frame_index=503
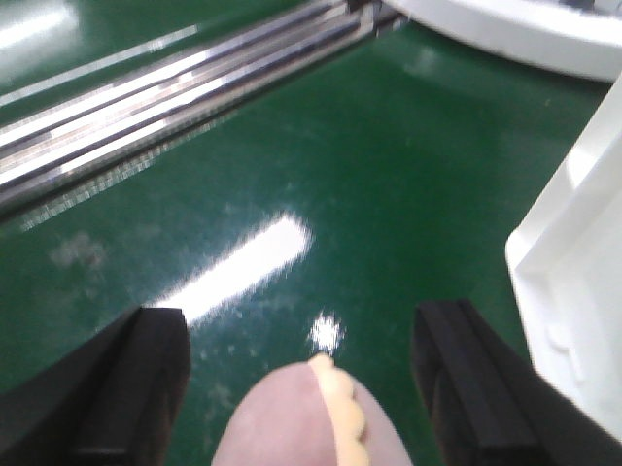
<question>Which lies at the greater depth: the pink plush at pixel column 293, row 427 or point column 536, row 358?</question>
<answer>point column 536, row 358</answer>
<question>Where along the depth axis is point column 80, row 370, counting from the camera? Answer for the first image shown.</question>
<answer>about 8.0 centimetres</answer>
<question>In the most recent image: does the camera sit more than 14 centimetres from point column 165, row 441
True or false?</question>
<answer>false</answer>
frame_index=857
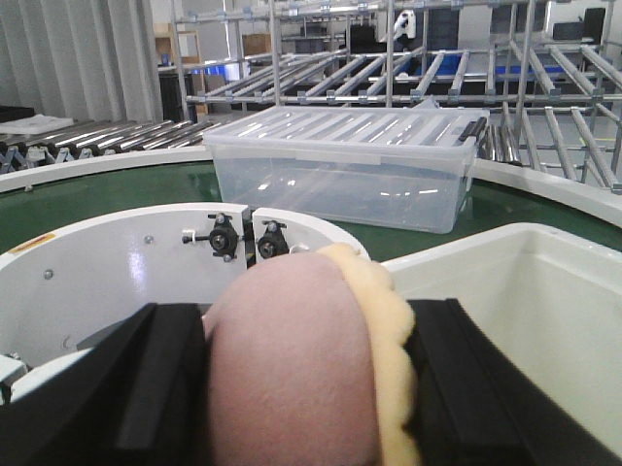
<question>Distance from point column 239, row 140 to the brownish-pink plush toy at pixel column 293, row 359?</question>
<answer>about 95.6 centimetres</answer>
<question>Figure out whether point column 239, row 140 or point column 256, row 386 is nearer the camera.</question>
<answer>point column 256, row 386</answer>
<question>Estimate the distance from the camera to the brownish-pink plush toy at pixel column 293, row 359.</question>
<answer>about 9.8 centimetres</answer>
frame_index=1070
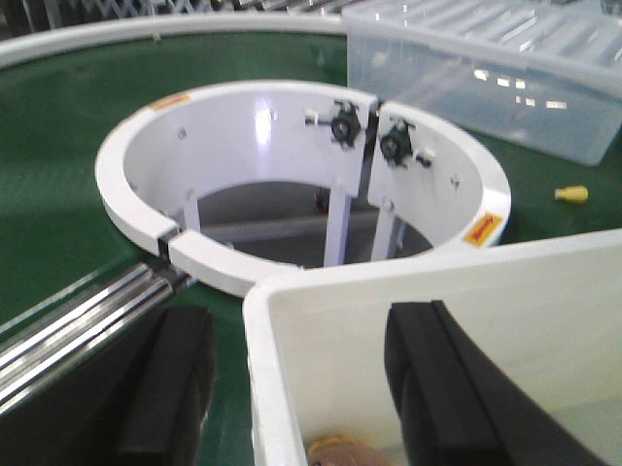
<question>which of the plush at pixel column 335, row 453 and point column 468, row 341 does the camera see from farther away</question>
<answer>the plush at pixel column 335, row 453</answer>
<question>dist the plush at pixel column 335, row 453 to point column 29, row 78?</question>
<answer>about 110.3 centimetres</answer>
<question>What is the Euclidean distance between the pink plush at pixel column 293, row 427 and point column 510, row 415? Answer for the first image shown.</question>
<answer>about 11.6 centimetres</answer>
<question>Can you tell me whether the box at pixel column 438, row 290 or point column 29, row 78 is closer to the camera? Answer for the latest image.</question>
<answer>the box at pixel column 438, row 290</answer>
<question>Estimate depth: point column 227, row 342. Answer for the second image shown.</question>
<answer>about 10.5 centimetres</answer>
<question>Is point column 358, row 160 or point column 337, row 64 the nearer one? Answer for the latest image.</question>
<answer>point column 358, row 160</answer>
